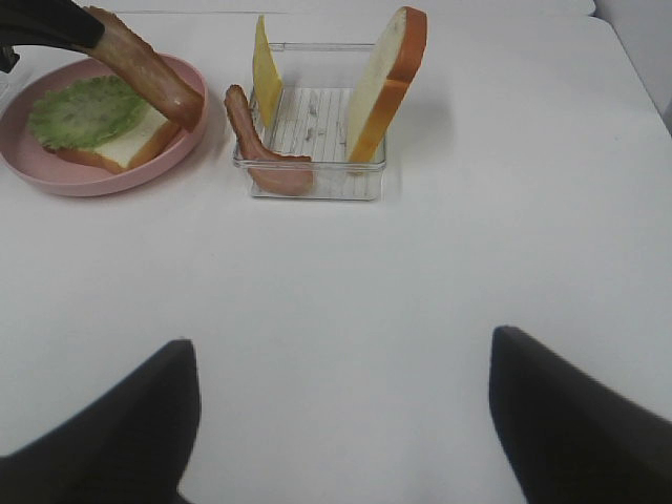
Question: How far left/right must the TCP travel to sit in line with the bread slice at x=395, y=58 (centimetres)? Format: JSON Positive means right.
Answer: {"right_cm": 5.4}

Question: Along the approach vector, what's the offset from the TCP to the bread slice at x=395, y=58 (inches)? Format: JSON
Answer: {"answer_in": 13.2}

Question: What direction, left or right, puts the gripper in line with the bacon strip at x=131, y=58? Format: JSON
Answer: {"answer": "left"}

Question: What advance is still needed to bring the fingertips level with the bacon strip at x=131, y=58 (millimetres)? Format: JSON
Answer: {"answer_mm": 365}

